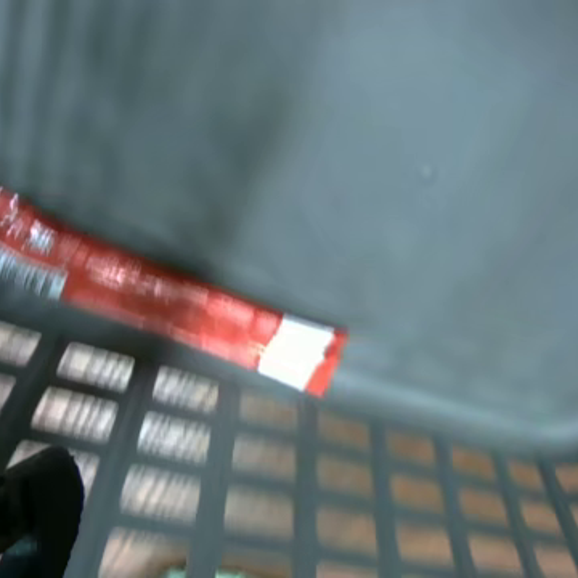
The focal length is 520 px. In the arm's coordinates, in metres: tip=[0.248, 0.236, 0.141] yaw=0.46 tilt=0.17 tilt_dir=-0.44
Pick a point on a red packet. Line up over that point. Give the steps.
Red packet: pixel (16, 248)
Where the gripper would land: (314, 195)
Offset right in the image ≈ -0.114 m
Offset up in the image ≈ -0.015 m
Image right, in the arm's axes = (cos(yaw), sin(yaw)) = (cos(0.46), sin(0.46)) = (0.896, 0.444)
Image up, in the arm's axes = (-sin(yaw), cos(yaw)) = (-0.444, 0.896)
Move = offset right × image right + offset up × image up = -0.114 × (0.896, 0.444) + (-0.015) × (-0.444, 0.896) = (-0.095, -0.064) m
Target = tip + move = (0.248, 0.236) + (-0.095, -0.064) = (0.153, 0.172) m
Distance to move = √((-0.095)² + (-0.064)²) = 0.115 m
Already lined up (within 0.02 m)? 0.115 ≥ 0.02, so no
